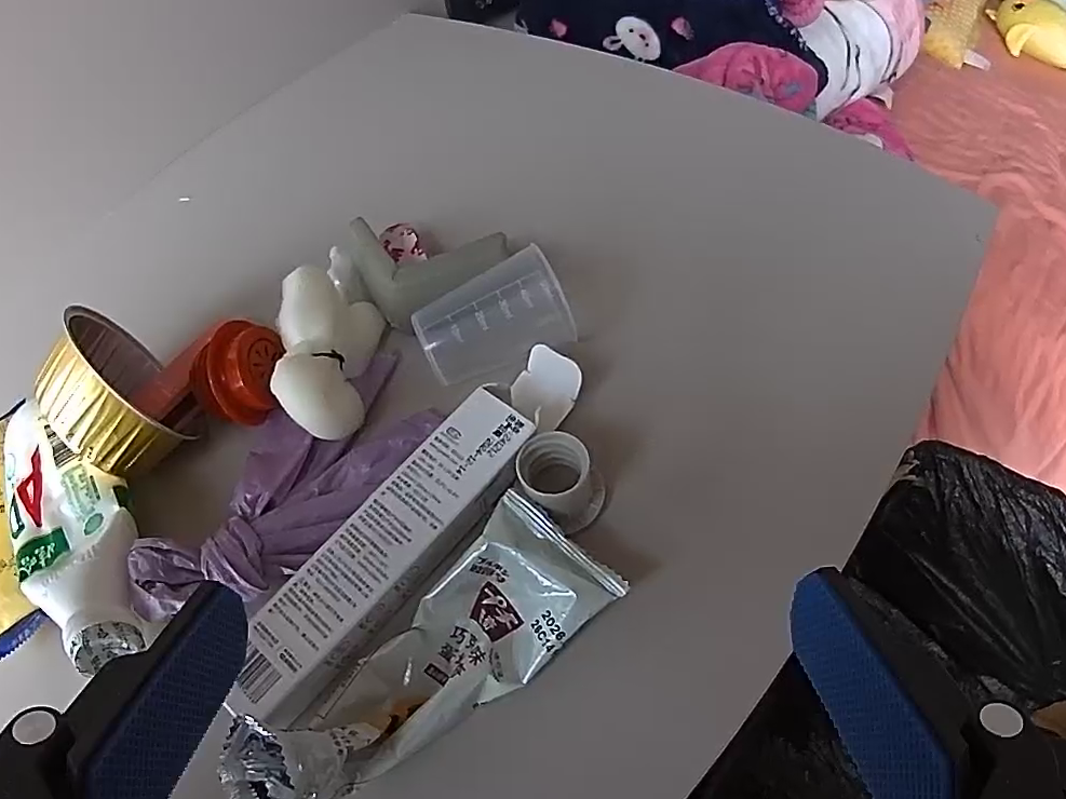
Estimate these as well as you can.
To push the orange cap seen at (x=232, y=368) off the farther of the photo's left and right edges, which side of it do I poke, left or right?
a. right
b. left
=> b
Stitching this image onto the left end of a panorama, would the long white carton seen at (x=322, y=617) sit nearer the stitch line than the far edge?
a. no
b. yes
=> a
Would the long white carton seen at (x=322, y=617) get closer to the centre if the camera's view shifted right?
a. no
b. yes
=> a
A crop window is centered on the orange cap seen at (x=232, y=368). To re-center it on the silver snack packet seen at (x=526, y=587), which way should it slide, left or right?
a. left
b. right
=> b
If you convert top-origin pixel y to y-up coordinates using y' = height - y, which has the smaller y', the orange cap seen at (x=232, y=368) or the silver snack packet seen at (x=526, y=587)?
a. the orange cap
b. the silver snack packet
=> b
